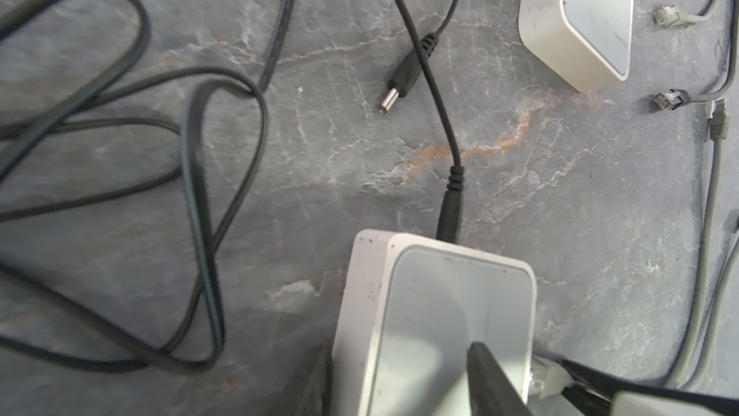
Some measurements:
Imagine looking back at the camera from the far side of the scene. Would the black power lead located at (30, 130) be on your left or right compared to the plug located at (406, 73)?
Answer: Right
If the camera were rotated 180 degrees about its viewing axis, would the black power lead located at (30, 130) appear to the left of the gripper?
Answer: No
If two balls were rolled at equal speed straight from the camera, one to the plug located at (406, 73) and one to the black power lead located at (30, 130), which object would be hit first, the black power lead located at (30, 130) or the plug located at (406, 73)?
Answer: The black power lead
